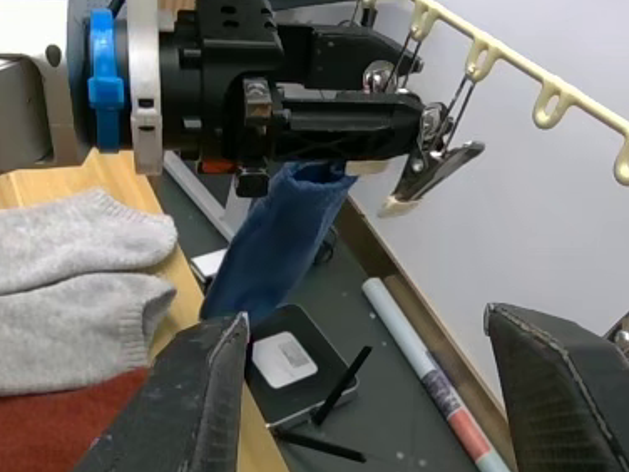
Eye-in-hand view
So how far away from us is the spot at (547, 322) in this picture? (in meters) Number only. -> 0.093
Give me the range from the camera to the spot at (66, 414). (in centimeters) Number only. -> 34.2
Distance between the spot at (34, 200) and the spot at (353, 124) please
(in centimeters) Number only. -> 31.4
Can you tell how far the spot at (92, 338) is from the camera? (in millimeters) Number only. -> 381
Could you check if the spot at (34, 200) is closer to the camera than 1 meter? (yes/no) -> yes
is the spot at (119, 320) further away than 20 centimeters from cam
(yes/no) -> yes
